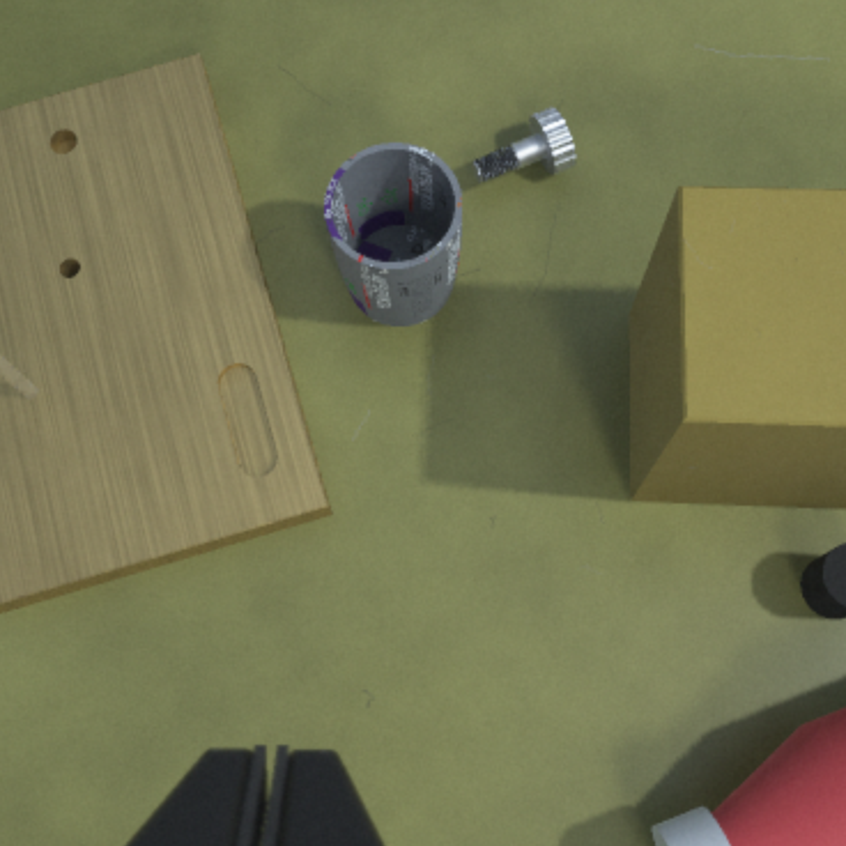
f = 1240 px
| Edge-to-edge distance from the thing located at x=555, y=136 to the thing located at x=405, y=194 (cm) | 1.8 |
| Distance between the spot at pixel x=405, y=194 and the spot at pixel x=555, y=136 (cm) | 4.8 |
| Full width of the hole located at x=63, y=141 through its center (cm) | 0.8 |
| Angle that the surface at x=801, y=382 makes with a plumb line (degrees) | 90 |
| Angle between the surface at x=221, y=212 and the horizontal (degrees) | 0 |
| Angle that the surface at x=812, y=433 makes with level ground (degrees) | 88 |
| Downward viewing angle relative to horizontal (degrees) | 74 |
